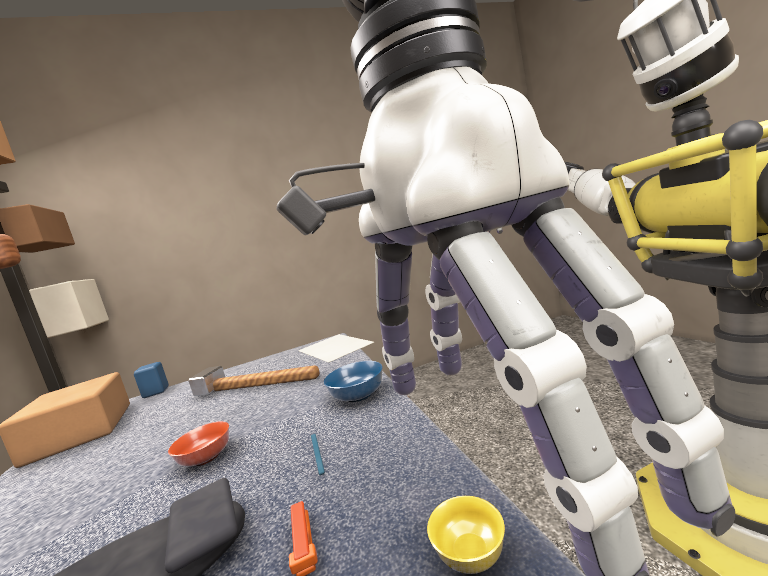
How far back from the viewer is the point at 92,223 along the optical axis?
2.01 meters

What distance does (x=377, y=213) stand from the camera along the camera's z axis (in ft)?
0.73

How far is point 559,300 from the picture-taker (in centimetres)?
311.8

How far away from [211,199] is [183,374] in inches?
45.16

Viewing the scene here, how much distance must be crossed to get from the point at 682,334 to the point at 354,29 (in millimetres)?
3007

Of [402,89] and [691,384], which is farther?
[402,89]

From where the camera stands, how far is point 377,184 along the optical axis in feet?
0.69

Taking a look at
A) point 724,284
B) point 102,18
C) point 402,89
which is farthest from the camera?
point 102,18

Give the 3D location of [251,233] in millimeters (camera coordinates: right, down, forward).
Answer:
(-885, -364, 2282)

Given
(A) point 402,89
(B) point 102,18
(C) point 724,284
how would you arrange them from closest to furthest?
(A) point 402,89, (C) point 724,284, (B) point 102,18

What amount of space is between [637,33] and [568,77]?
2073mm

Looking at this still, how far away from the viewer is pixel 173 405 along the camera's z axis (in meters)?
1.02

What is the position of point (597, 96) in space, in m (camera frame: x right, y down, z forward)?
(1.451, -1.301, 2.322)

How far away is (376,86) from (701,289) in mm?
2650

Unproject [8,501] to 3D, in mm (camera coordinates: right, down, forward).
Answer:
(-762, 434, 694)

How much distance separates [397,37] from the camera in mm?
191

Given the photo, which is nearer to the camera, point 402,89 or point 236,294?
point 402,89

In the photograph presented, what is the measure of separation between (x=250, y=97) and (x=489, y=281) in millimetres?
2569

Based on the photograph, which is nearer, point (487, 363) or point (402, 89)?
point (402, 89)

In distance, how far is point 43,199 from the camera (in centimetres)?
193.6

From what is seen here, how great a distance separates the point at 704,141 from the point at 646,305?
32.94 inches

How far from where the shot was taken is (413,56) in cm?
19.0

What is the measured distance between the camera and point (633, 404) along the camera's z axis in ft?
0.56
